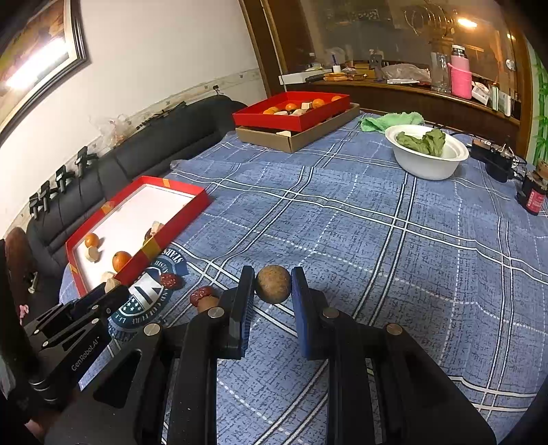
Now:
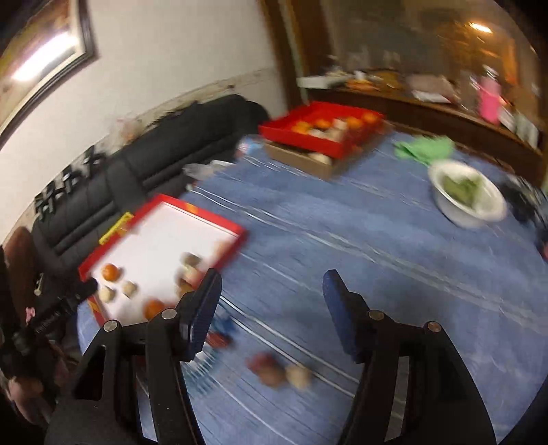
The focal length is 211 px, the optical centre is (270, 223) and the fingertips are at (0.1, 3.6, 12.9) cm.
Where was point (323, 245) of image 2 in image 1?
[276, 198]
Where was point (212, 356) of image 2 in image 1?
[162, 295]
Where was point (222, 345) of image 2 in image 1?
[171, 285]
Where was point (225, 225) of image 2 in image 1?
[191, 192]
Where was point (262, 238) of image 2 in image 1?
[222, 198]
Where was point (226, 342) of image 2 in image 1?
[175, 281]
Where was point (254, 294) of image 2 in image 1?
[208, 241]
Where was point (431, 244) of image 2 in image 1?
[387, 192]
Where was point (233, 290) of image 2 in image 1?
[190, 240]
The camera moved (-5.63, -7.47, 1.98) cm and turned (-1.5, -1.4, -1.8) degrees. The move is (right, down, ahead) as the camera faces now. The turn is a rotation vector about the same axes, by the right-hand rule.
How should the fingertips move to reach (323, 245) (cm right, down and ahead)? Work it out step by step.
Same point in image 1: (276, 198)
Lens distortion: small
With the camera's turn undone = (276, 198) rotated by (1.5, 1.4, 1.8) degrees = (282, 193)
Disparity in y = 193 − 245 = -52 px
Pixels from centre = 193 − 223 = -30 px
Depth = (focal length × move down − pixels from centre × move ahead) ÷ disparity = (211 × (-7.47) − (-30) × 1.98) ÷ (-52) = (-1576.17 − (-59.4)) ÷ (-52) = -1516.77 ÷ (-52) = 29.2 cm
Right of the camera ≈ 7.5 cm
Down from the camera ≈ 3.1 cm
Offset = (right, down, depth) − fingertips = (7.5, 3.1, 29.2) − (0.1, 3.6, 12.9) = (7.4, -0.5, 16.3) cm
Between the fingers? no
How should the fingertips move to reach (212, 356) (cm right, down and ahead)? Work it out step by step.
Same point in image 1: (162, 295)
Lens distortion: too large to triangulate
Estimated depth ≈ 19.8 cm
Right of the camera ≈ -6.6 cm
Down from the camera ≈ 15.1 cm
Offset = (right, down, depth) − fingertips = (-6.6, 15.1, 19.8) − (0.1, 3.6, 12.9) = (-6.7, 11.5, 6.9) cm
Between the fingers? no
